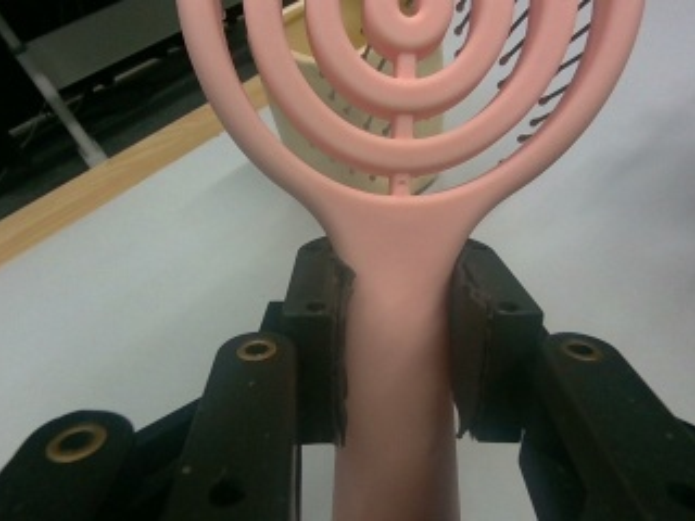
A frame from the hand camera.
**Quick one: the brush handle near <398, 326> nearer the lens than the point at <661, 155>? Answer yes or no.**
Yes

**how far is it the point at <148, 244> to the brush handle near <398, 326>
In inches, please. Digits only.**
11.3

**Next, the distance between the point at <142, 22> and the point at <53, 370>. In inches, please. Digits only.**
61.5

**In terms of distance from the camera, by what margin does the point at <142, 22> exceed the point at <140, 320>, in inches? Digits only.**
48.0

